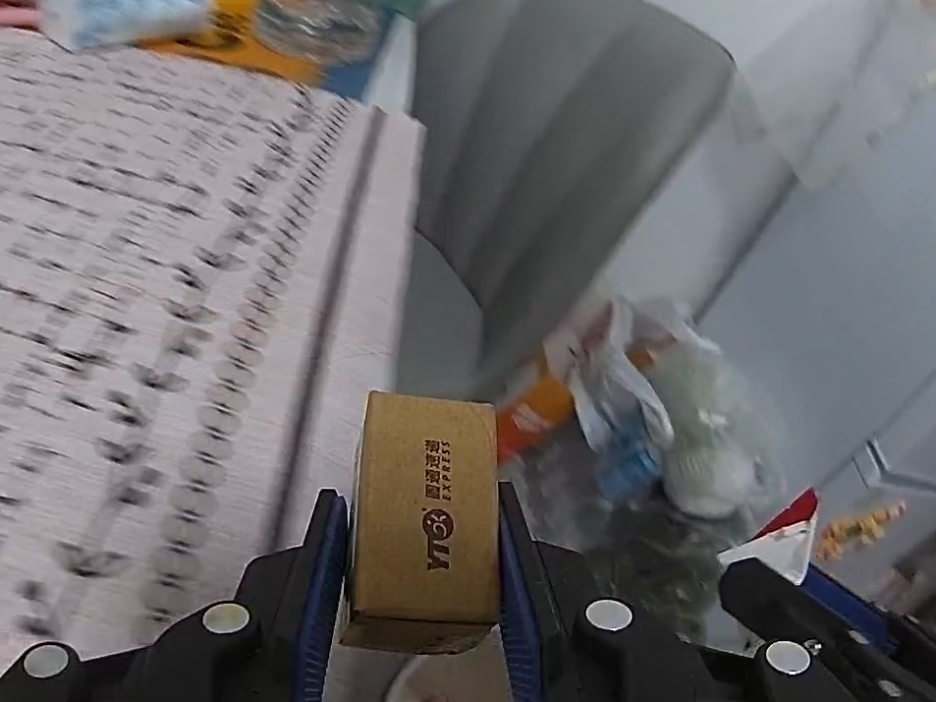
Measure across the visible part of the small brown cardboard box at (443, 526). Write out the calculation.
Real size ~ 2.5 cm
Endpoints: (354, 518), (498, 531)
Size in pixels = sqrt((498 - 354)**2 + (531 - 518)**2) = 145 px
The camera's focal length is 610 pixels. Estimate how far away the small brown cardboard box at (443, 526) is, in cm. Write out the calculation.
Depth = focal length * real size / size in pixels = 610 * 2.5 / 145 = 10.5 cm
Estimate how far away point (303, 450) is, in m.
0.215
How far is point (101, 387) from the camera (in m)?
0.201
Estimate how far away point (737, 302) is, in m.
1.031
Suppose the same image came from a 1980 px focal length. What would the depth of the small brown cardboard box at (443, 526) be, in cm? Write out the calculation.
Depth = focal length * real size / size in pixels = 1980 * 2.5 / 145 = 34.1 cm
